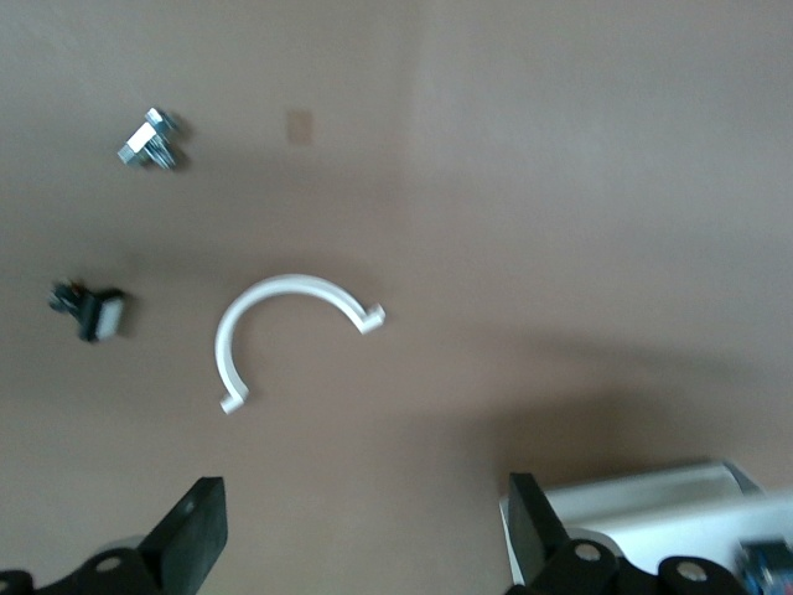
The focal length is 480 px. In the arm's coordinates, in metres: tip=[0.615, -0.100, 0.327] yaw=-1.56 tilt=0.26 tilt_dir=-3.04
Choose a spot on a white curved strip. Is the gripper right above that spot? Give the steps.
White curved strip: pixel (369, 319)
Where the gripper would land: (380, 250)
Offset right in the image ~ -0.014 m
Offset up in the image ~ -0.067 m
Image right, in the arm's axes = (cos(yaw), sin(yaw)) = (cos(-1.56), sin(-1.56)) = (0.011, -1.000)
Image up, in the arm's axes = (-sin(yaw), cos(yaw)) = (1.000, 0.011)
Move = offset right * image right + offset up * image up = -0.014 * (0.011, -1.000) + (-0.067) * (1.000, 0.011) = (-0.067, 0.013) m
Target = tip + move = (0.615, -0.100) + (-0.067, 0.013) = (0.548, -0.087) m
Distance to move = sqrt((-0.067)**2 + 0.013**2) = 0.068 m
Lined up (within 0.02 m)? 0.068 >= 0.02, so no
